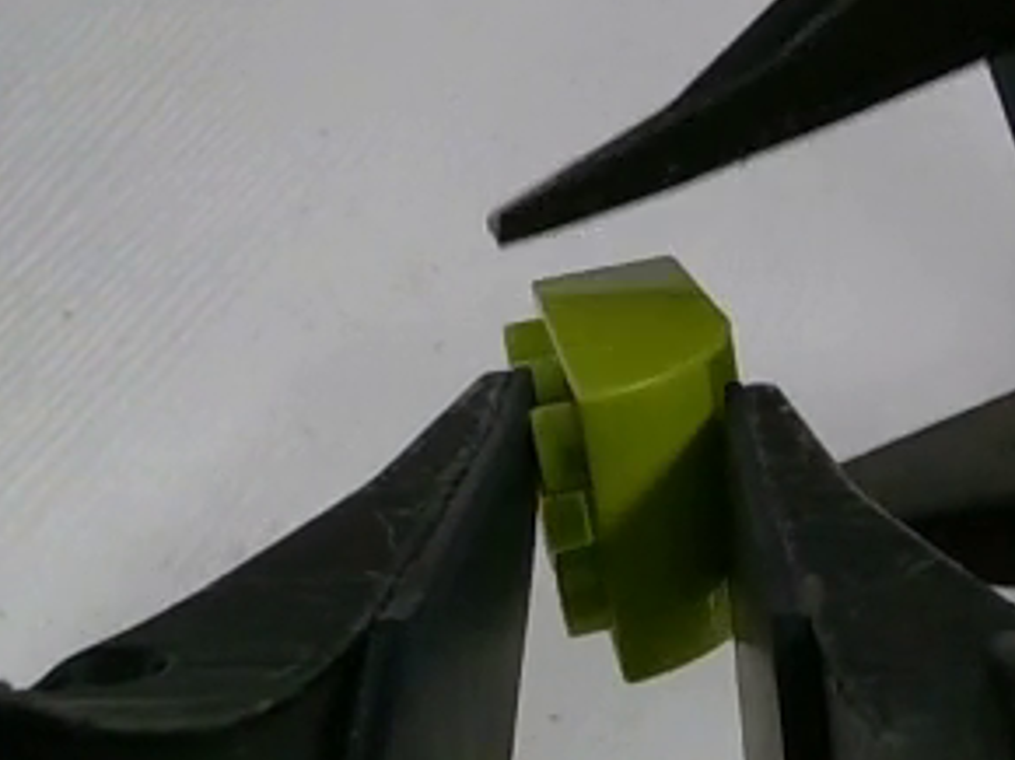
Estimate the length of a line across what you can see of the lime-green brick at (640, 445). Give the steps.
Physical size ≈ 4.8 cm
Edge pixels: (603, 270), (688, 664)
Apparent size = sqrt((688 - 603)^2 + (664 - 270)^2) = 403 px
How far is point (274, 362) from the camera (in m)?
0.33
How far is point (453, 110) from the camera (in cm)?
38.0
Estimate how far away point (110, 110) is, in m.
0.31
